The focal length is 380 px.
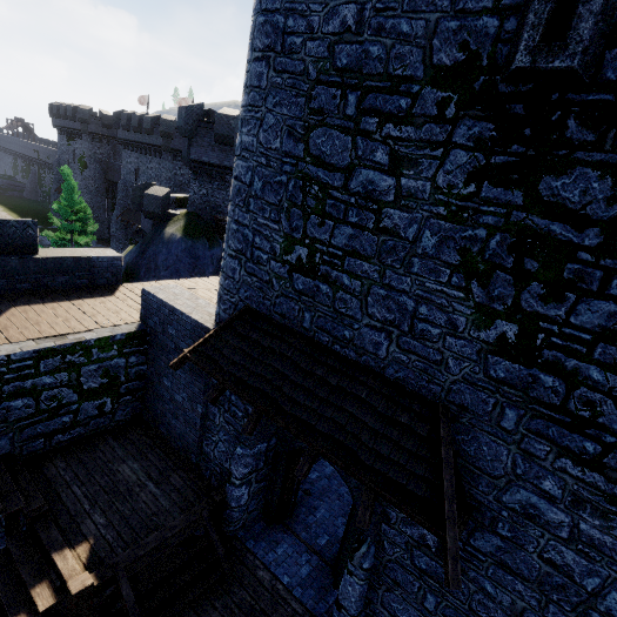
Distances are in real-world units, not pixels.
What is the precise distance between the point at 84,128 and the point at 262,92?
56872mm

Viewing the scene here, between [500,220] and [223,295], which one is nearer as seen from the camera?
[500,220]

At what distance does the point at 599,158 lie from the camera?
3996mm

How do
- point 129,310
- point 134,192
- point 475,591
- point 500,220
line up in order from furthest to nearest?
point 134,192
point 129,310
point 475,591
point 500,220

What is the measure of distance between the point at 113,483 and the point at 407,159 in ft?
30.2

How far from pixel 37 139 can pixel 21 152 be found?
7371 mm

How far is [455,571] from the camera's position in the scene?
459 cm

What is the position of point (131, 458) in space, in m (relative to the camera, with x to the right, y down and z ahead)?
(-4.45, 3.78, 9.51)

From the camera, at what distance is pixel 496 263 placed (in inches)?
188

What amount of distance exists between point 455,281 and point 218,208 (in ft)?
78.9

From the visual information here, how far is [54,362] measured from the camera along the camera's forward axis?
28.2 ft

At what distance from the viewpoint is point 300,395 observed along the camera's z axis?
6.49m

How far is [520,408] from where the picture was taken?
4.82 meters

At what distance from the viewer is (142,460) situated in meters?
9.55

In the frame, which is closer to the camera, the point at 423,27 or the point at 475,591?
the point at 423,27

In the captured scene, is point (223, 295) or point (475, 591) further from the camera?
point (223, 295)

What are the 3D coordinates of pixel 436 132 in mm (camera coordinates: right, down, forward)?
(1717, -2357, 5003)

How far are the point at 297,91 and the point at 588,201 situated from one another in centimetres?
464

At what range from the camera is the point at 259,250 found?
24.2 feet

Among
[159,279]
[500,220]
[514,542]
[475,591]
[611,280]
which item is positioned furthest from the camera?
[159,279]

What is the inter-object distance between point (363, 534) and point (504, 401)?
3571 mm

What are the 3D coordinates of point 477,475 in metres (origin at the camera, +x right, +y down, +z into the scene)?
(2.39, 2.35, 5.28)

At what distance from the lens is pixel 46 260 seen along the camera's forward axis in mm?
10861
